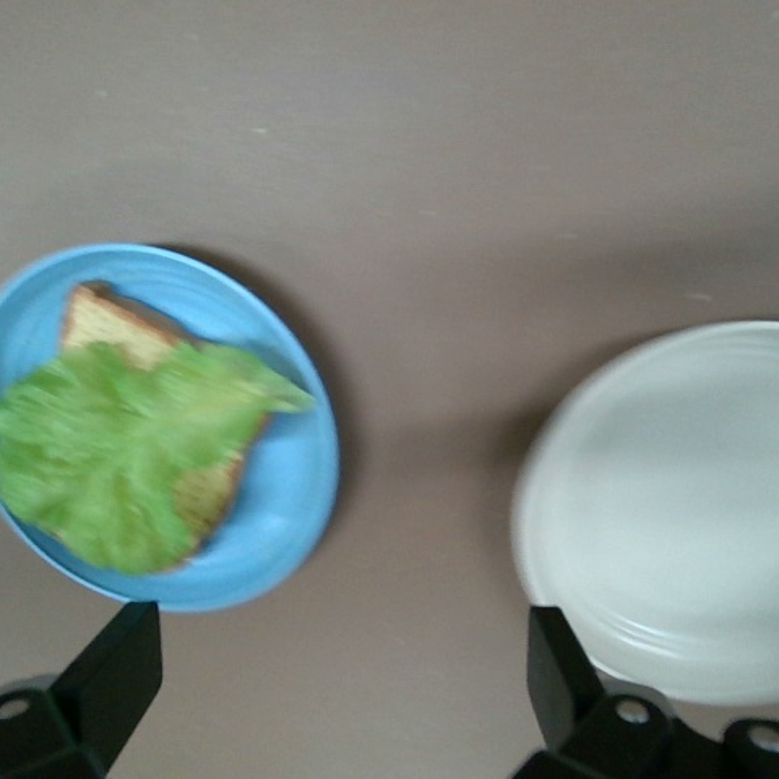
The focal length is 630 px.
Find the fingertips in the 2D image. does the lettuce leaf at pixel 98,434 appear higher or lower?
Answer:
Higher
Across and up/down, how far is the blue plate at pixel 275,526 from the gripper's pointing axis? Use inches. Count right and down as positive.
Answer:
[-2.0, 1.3]
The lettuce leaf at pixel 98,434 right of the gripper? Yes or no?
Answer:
No
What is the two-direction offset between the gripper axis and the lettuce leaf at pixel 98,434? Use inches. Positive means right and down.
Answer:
[-5.1, -0.9]
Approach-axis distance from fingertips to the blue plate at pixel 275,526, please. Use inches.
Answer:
6.7
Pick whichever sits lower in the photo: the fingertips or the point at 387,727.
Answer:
The point at 387,727
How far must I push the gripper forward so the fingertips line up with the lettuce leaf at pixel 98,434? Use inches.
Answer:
5.5
